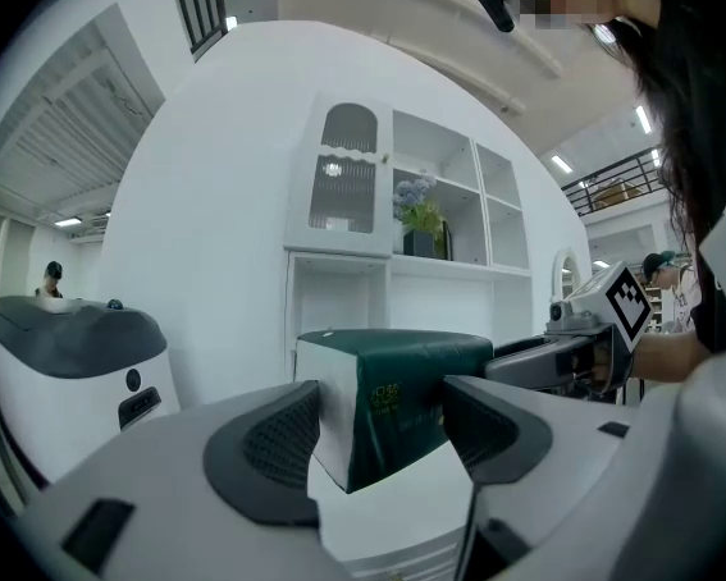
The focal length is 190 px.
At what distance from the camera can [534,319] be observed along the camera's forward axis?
0.694 meters

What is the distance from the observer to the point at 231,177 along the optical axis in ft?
2.353

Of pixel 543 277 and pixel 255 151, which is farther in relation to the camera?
pixel 543 277

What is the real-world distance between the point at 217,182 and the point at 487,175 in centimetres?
140.2

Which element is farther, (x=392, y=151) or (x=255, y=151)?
(x=255, y=151)

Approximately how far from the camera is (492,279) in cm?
83.5

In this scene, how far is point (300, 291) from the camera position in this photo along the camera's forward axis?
672 millimetres

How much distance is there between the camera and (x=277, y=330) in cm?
71.4

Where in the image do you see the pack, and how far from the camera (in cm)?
[396,399], 9.6 cm

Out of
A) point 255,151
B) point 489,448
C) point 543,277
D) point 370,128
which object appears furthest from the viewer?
point 543,277

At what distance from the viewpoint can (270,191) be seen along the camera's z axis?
74.7 centimetres

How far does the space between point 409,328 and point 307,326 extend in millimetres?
426

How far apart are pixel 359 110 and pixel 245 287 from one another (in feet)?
2.654

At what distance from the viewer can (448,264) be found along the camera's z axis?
607 millimetres

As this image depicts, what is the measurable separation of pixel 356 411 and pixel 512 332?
3.375 feet

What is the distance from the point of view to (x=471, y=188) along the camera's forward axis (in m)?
0.664

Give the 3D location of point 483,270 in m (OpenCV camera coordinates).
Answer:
(0.464, -0.077, 0.664)

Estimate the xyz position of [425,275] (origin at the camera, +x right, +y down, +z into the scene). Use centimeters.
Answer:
(27.5, -6.5, 81.9)
